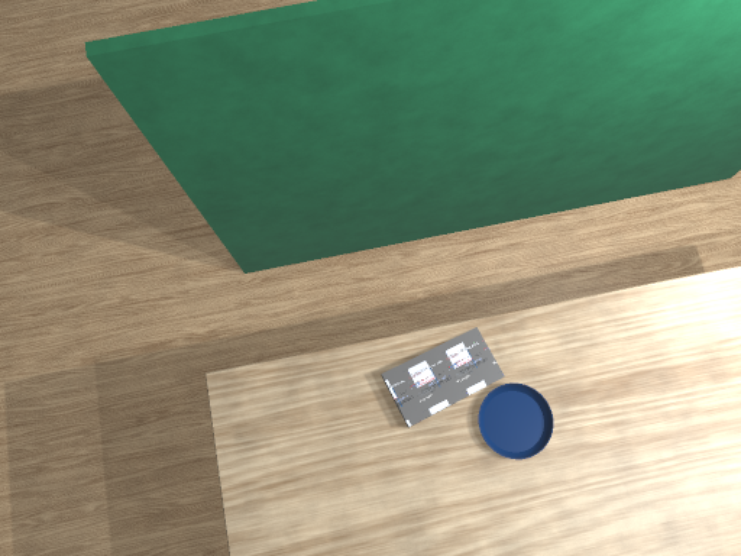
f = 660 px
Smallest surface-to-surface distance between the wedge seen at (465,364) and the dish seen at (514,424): 0.012 metres
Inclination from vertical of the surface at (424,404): 80 deg
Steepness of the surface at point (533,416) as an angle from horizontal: 0 deg
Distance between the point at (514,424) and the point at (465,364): 0.116 metres
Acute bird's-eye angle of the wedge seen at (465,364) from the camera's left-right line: 27 deg
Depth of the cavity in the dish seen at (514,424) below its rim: 0.016 metres
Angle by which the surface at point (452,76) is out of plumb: 0 deg
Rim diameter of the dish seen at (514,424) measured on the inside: 0.109 metres
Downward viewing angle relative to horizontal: 75 deg
